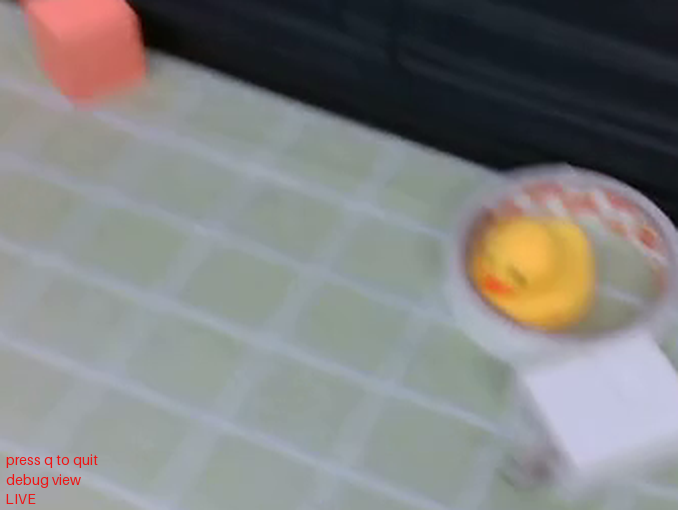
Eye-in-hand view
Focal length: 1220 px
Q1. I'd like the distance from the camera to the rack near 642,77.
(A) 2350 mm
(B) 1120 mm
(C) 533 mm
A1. (C)

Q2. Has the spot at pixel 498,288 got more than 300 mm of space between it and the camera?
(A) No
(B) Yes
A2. (B)

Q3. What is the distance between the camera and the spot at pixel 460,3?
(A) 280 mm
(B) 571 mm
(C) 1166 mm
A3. (B)

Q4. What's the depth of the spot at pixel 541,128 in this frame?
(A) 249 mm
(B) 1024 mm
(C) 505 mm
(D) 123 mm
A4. (C)

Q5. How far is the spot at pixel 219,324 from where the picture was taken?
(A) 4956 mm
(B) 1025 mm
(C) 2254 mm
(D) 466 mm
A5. (D)

